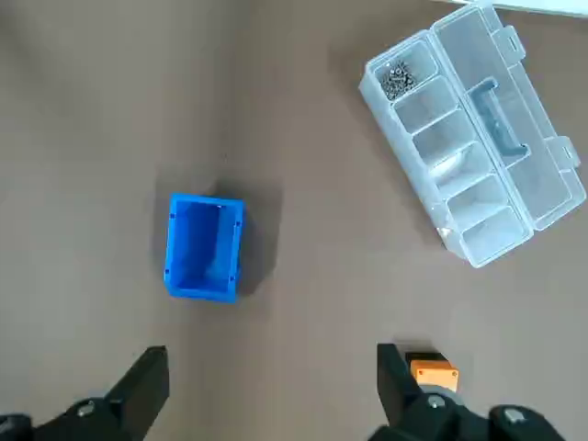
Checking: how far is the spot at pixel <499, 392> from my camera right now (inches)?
26.4 inches
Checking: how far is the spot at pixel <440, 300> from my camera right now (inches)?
25.7 inches
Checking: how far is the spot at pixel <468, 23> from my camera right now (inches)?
22.2 inches
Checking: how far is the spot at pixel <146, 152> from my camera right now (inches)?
24.5 inches
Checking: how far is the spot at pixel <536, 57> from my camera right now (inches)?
24.5 inches
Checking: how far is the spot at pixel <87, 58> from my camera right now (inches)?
23.8 inches
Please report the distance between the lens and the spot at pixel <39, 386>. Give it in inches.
25.8 inches
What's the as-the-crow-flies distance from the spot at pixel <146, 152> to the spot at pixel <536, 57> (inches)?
27.8 inches
